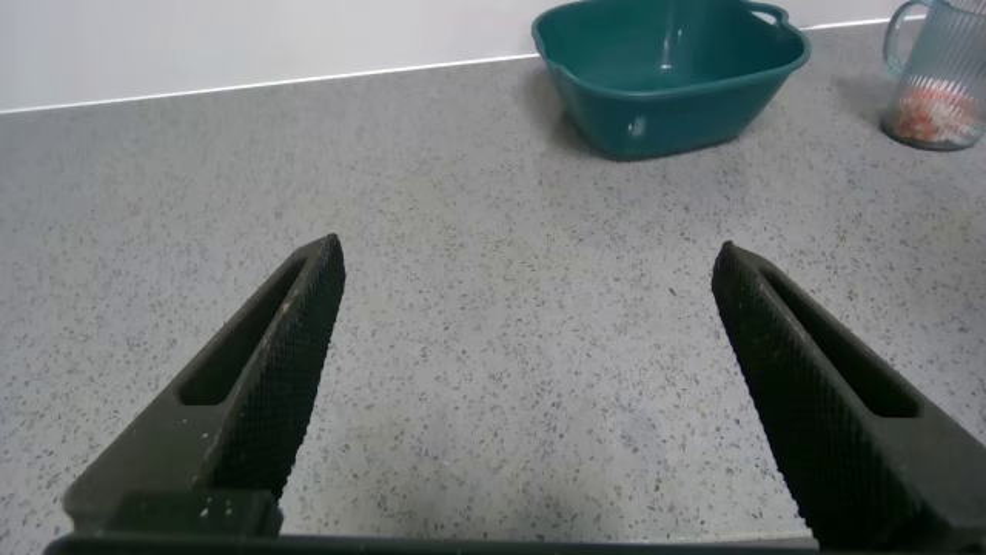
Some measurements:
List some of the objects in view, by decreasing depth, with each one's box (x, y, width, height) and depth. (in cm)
- teal plastic basin: [532, 0, 278, 159], 53.7 cm
- clear glass mug: [881, 0, 105, 151], 41.2 cm

